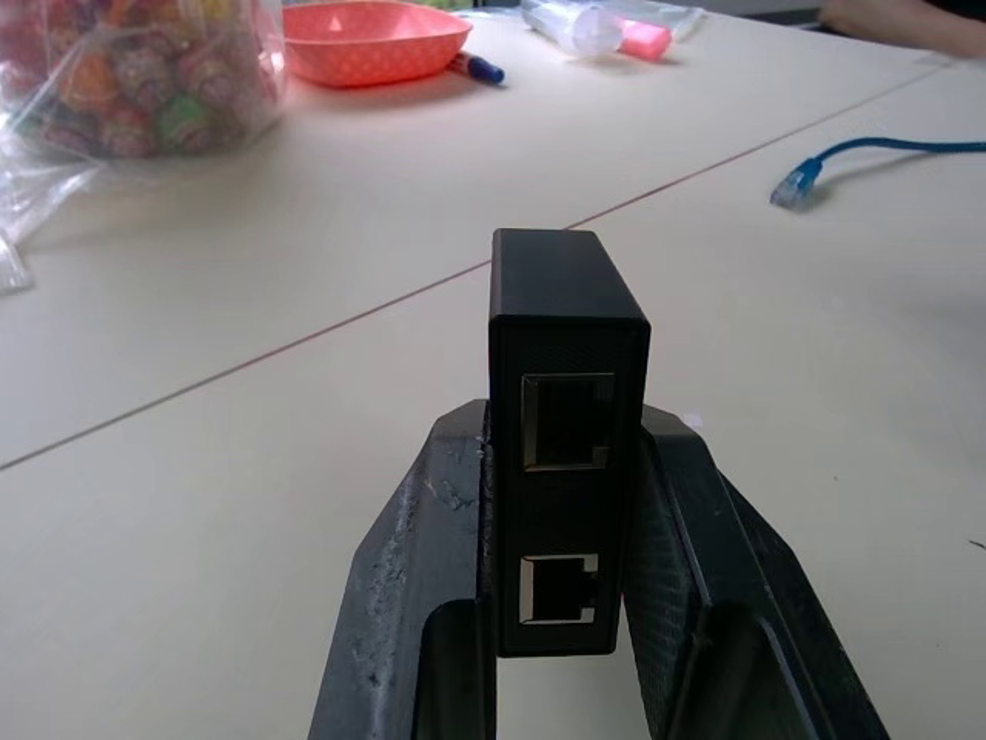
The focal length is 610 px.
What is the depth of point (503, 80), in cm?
42.6
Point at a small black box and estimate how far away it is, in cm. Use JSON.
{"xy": [570, 330], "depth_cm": 7.6}
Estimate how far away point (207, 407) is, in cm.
16.6
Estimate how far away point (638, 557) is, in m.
0.07
